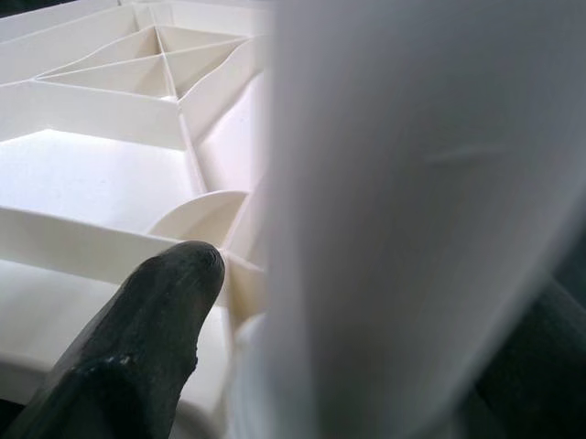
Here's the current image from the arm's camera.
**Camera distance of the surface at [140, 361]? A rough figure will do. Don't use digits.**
sixty millimetres

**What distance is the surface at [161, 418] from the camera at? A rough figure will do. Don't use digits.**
sixty-three millimetres

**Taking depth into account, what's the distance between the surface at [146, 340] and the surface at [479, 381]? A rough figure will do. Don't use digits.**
sixty-one millimetres

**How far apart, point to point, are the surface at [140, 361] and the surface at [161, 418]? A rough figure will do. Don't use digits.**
eleven millimetres

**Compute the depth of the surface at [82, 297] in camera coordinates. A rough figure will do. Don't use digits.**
one hundred thirty-seven millimetres

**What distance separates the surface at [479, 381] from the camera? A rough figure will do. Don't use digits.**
seventy millimetres

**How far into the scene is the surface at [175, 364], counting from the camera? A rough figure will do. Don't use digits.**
sixty-seven millimetres

